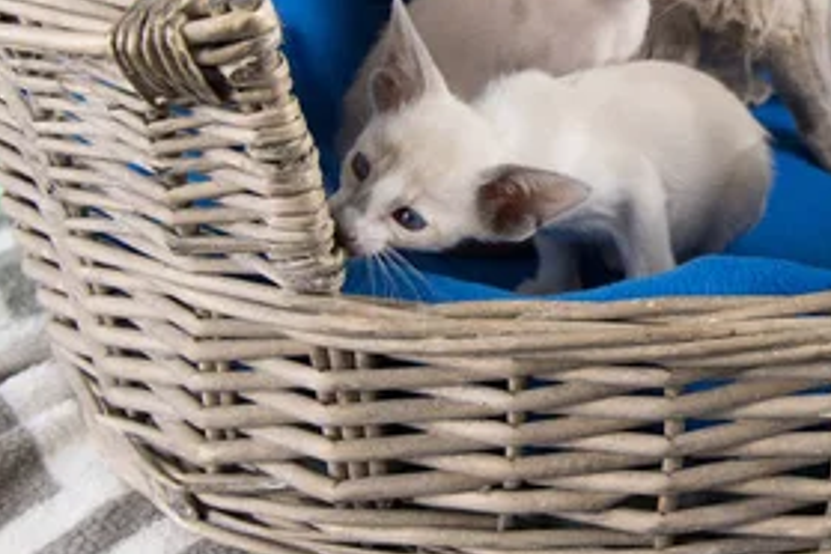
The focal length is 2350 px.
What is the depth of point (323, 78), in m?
1.190
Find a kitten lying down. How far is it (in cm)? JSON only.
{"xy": [552, 165], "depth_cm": 106.4}
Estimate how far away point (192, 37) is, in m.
0.844
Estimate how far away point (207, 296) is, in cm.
93.8
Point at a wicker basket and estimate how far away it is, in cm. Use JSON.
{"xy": [728, 385], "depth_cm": 91.9}
